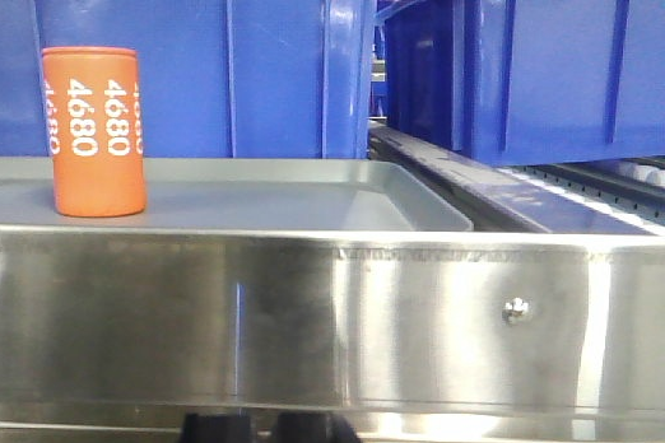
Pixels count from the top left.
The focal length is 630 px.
Prompt: Tell me the horizontal and vertical moves to align the end effector with the orange capacitor at (93, 131). Roughly is fine. Spell it out.
Response: Left: seventy-eight millimetres; up: thirty-one millimetres.

Prompt: how much to nudge the hand left or right for the shallow silver tray at (270, 190)
Roughly is fine. Spell it out.
Response: Right: eleven millimetres.

Prompt: Work out how far the gripper fingertips are from the shelf rail at (257, 313). Roughly is fine. Spell it out.
Response: Eighty-nine millimetres.

